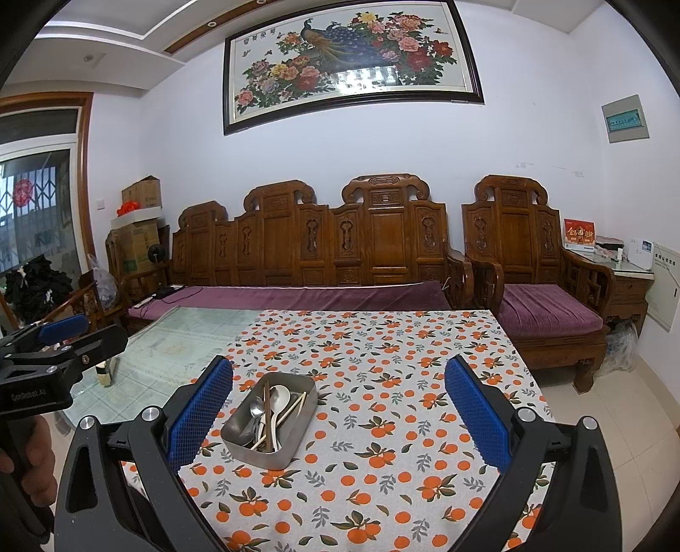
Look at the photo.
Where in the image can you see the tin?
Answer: (259, 456)
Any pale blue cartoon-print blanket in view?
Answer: Nope
